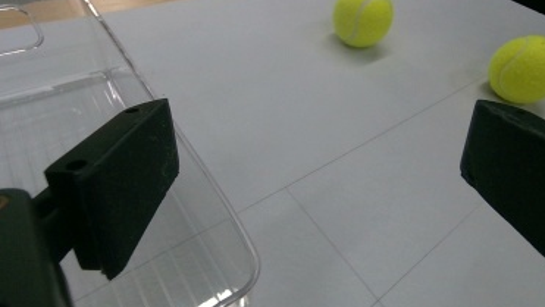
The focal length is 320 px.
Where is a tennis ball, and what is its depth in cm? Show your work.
Location: (529, 63)
Edges: (529, 35), (529, 102)
Span in pixels = 102 - 35 = 67 px
Actual span ≈ 6.3 cm
Depth = focal length · actual span / span in pixels = 320 · 6.3 / 67 = 30.1 cm
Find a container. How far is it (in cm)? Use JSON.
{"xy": [65, 78], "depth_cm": 27.0}
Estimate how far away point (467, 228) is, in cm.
22.2
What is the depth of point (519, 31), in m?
0.465
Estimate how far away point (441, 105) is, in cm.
31.6
